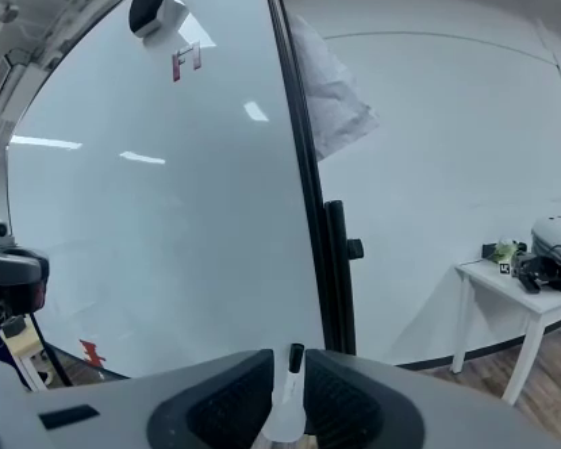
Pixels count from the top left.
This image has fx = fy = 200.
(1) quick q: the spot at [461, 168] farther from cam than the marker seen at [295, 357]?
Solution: Yes.
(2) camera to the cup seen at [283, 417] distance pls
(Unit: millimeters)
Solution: Estimated at 235 millimeters.
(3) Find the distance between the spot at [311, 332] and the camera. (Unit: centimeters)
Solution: About 24.9 centimeters.
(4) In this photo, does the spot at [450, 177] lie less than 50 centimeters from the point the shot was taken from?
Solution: No.
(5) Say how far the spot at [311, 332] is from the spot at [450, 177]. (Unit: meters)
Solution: Roughly 1.226 meters.
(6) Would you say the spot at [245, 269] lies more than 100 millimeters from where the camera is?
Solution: Yes.
